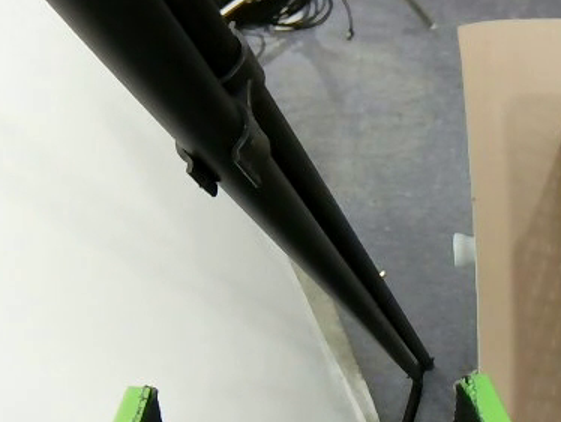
Give the depth of point column 431, row 93 relative to the camera. Round it. Write numbers in words. -> One hundred forty-seven centimetres.
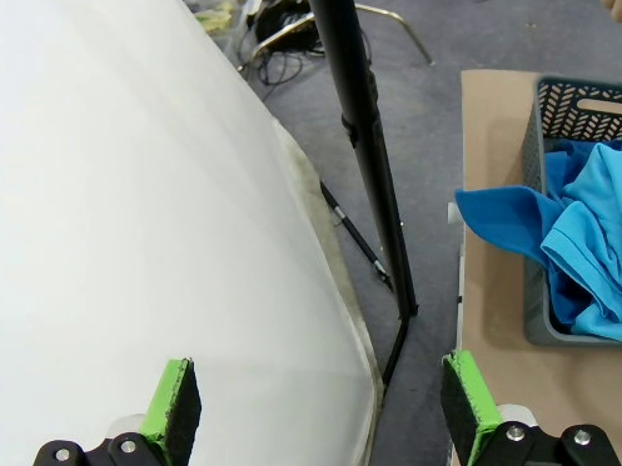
Give the depth of the basket at pixel column 596, row 121 relative to the camera. Round it. Write numbers in words. -> Forty-nine centimetres.
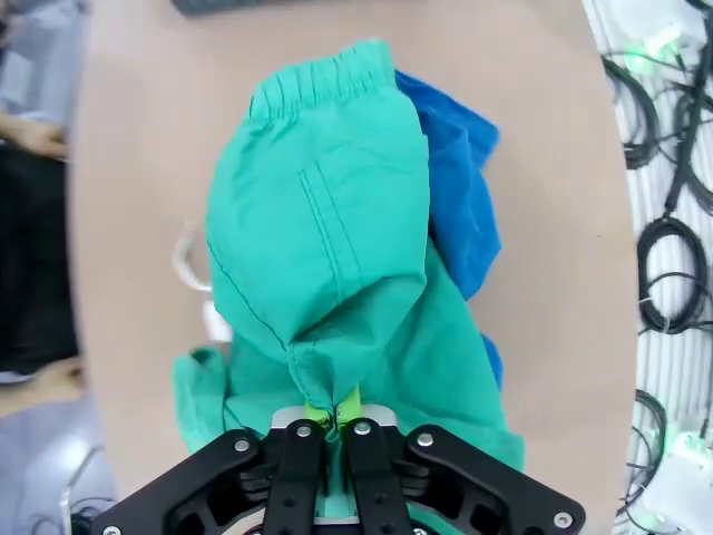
Give the depth of the table at pixel column 557, row 234 relative to the camera. Round it. Write numbers in words. -> Thirty-six centimetres.
